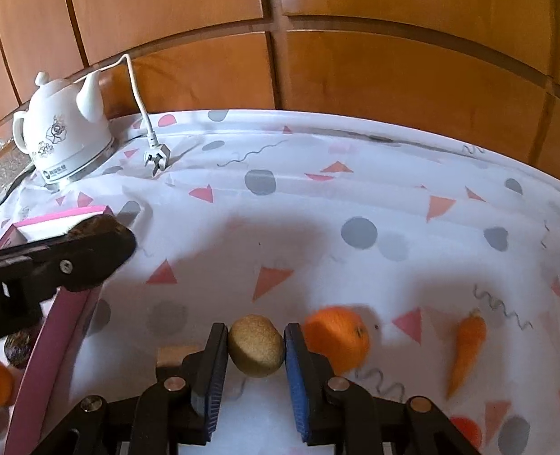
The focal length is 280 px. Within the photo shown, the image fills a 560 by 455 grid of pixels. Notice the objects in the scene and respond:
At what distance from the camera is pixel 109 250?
106mm

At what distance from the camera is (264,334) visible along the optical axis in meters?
0.103

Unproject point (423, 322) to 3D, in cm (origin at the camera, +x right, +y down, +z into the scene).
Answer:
(9.9, 6.1, 16.2)

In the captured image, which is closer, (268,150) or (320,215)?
(320,215)

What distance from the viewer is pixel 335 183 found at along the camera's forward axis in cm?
23.2

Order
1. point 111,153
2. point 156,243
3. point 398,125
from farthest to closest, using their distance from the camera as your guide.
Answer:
1. point 111,153
2. point 398,125
3. point 156,243

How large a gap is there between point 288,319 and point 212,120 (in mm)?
293

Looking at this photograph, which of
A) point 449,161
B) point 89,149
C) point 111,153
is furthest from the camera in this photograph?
point 111,153

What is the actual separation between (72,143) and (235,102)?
0.830 ft

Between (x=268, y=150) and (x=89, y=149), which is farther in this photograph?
(x=89, y=149)

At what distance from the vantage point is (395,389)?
0.131 m

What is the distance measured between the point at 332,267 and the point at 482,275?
13.1 cm

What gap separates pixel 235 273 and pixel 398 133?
0.263m

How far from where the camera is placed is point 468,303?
16.7cm

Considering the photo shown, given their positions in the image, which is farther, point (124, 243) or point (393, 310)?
point (393, 310)

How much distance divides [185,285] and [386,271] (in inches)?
5.83

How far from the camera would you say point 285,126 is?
13.73 inches

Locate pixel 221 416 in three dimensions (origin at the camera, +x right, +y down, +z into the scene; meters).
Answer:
(-0.030, 0.101, 0.122)

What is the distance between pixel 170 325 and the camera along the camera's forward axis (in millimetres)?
165

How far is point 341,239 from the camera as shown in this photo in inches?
8.53

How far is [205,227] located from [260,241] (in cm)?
5.0

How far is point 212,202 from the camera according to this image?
0.251 m

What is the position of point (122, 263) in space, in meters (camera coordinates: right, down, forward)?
(-0.074, 0.016, 0.115)
